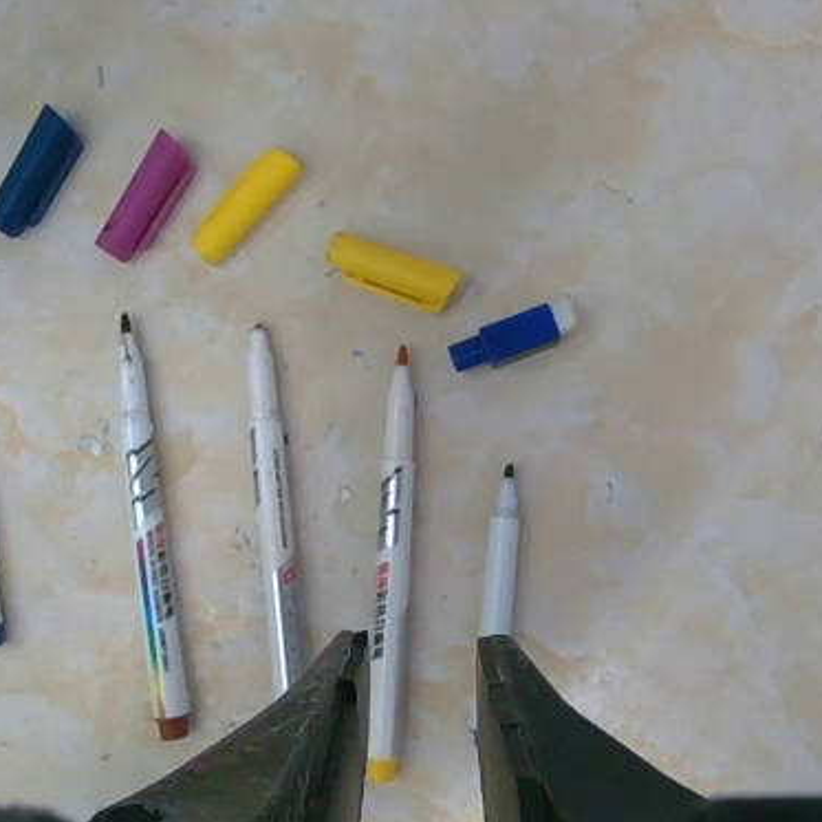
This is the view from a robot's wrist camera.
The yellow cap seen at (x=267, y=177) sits 7.2 inches from the gripper's fingertips.
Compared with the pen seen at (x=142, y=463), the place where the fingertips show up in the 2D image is lower.
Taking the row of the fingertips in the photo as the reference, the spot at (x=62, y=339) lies above it.
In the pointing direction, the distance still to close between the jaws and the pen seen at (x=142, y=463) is 4.3 inches.
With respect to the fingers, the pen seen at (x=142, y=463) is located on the left.
